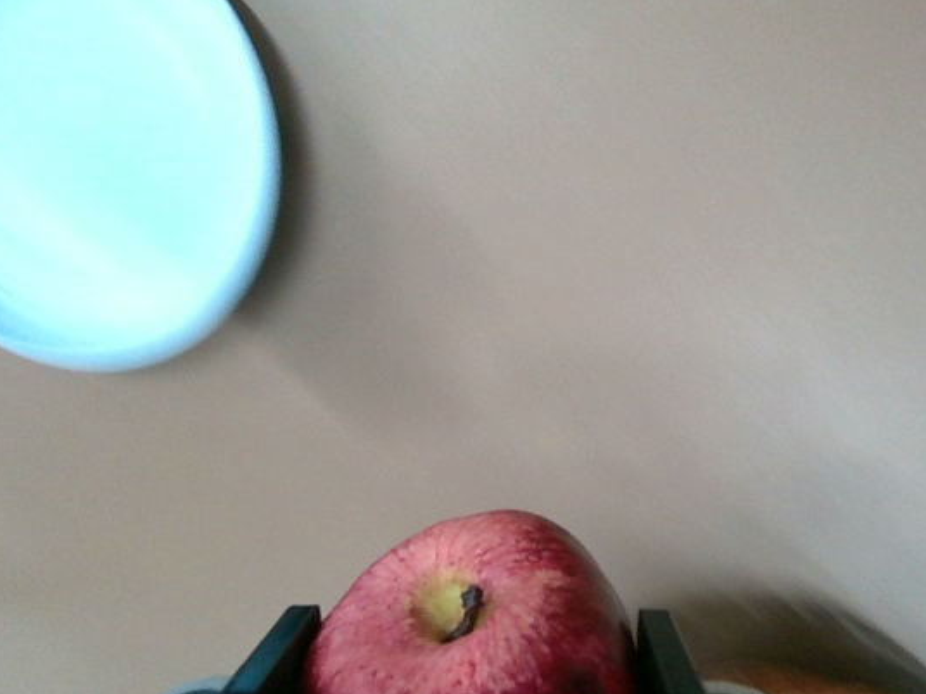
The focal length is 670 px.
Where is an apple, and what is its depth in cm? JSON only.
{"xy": [470, 677], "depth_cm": 12.1}
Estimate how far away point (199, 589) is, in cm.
36.8
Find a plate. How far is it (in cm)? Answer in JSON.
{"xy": [121, 142], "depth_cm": 29.8}
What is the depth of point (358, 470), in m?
0.340
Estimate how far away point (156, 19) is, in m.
0.282
